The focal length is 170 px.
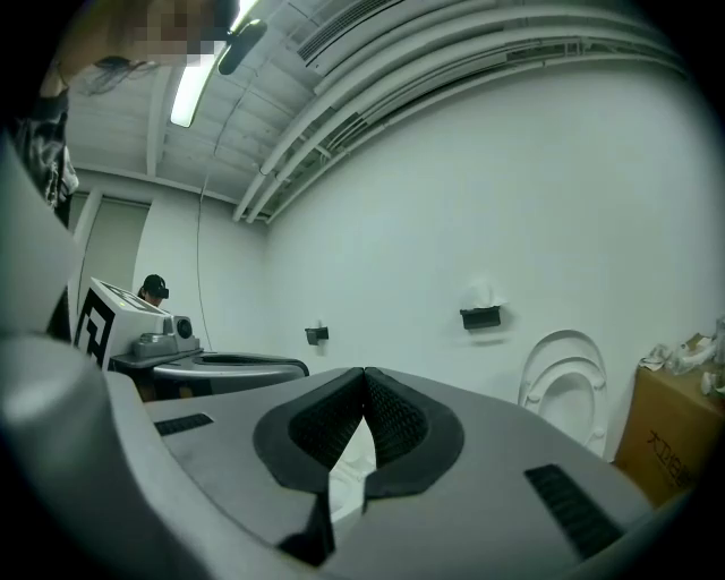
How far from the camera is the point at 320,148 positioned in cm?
114.9

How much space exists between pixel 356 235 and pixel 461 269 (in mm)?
720

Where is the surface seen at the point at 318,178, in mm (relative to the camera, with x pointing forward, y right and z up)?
(1474, -430, 1071)

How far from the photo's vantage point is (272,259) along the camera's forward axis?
1.911m

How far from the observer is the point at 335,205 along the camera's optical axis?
1.304 metres

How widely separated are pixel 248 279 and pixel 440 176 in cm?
212.1

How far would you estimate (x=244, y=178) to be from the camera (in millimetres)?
1515

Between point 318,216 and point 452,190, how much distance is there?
1.088 meters

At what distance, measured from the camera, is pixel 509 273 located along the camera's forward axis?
0.633m

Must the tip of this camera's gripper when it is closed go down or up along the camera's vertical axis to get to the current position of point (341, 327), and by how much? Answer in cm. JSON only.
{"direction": "down", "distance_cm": 23.8}

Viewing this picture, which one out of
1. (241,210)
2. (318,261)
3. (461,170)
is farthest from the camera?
(241,210)

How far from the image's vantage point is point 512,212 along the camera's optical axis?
616 millimetres

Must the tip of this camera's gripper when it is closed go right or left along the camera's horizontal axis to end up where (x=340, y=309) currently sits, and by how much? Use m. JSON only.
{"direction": "left", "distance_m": 0.158}

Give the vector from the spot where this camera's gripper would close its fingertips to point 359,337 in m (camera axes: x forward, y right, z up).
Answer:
(1.010, -0.016, -0.275)

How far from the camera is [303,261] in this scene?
1528 millimetres

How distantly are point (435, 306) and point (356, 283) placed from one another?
53.7 centimetres

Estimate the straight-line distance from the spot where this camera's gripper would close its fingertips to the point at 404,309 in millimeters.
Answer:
869

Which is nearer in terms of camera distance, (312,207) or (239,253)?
(312,207)

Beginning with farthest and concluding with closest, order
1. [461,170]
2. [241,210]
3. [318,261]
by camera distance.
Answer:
[241,210]
[318,261]
[461,170]

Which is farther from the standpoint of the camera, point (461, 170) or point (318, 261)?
point (318, 261)

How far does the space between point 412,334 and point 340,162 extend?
1503mm

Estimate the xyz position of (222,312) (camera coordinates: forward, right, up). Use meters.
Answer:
(1.527, -1.509, -0.259)

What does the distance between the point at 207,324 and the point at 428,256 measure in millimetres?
2093

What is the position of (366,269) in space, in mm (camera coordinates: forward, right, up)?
(1105, 22, 124)

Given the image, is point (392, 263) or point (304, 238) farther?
point (304, 238)

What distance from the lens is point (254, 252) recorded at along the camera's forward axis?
191.6 centimetres

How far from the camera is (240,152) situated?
121.0 centimetres
